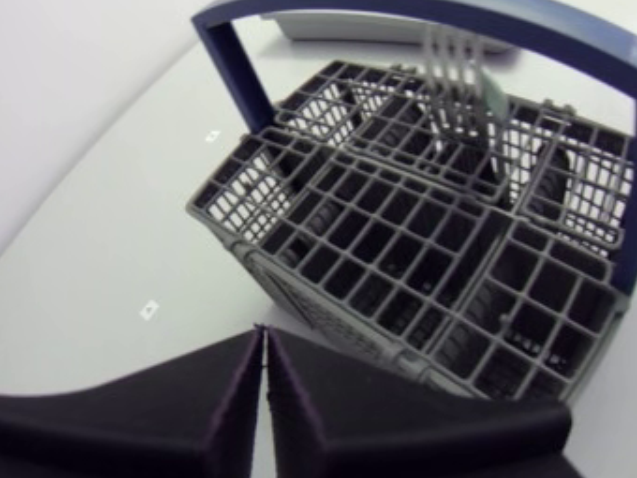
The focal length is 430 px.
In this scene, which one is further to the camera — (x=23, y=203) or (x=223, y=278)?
(x=23, y=203)

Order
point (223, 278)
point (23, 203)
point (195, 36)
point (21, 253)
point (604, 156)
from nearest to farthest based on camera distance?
point (604, 156) → point (223, 278) → point (21, 253) → point (23, 203) → point (195, 36)

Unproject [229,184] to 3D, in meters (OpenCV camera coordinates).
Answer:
(-0.051, -0.032, 0.241)

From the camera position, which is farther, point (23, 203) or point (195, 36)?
point (195, 36)

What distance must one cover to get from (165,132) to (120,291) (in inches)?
10.00

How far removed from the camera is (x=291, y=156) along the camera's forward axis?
238 millimetres

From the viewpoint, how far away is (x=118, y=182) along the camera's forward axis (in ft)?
1.69

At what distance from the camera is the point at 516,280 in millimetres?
164

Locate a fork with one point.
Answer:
(459, 72)

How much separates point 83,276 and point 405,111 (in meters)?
0.39

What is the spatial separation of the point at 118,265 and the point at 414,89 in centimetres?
34.7

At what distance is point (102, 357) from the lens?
352mm

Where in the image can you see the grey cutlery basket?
(411,257)

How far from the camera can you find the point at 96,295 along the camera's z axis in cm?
40.4

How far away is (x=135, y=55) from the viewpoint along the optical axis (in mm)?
644

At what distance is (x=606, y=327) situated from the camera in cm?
13.0

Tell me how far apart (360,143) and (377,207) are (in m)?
0.04

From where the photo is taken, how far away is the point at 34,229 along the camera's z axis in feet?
1.76

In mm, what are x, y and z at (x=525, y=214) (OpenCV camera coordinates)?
(88, -10, 165)
